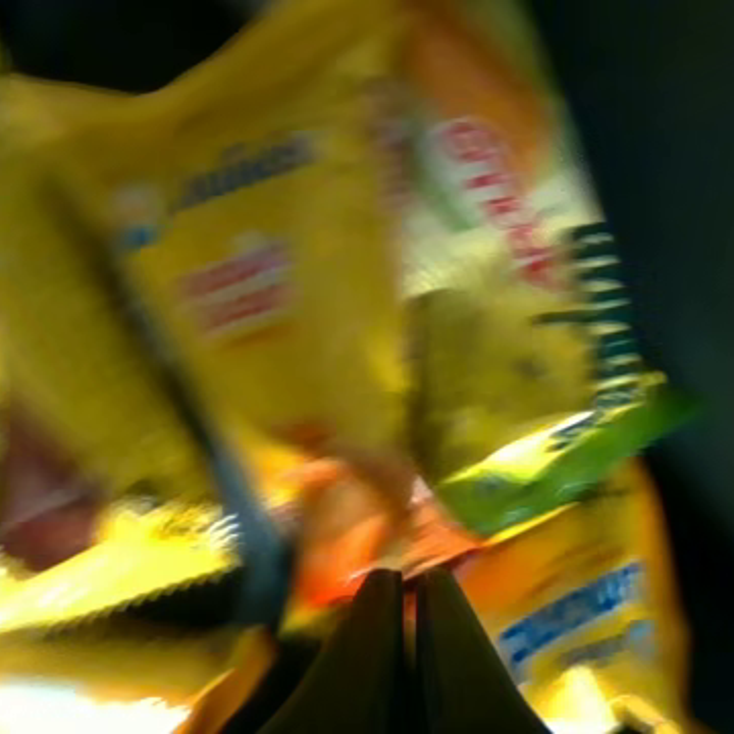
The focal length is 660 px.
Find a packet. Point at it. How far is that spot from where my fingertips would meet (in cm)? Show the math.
Where the fingertips would meet: pixel (400, 603), depth ≈ 9.5 cm
Packet: pixel (539, 400), depth ≈ 11.5 cm
Ahead = object depth − fingertip depth = 11.5 − 9.5 = 2.0 cm
Right of the fingertips ≈ 2.4 cm
Down from the fingertips ≈ -2.8 cm
Straight-line distance = √(ahead² + right² + down²) = √(2.0² + 2.4² + (-2.8)²) = 4.2 cm
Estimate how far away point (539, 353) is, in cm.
11.6
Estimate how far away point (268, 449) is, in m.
0.115
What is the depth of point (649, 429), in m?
0.123
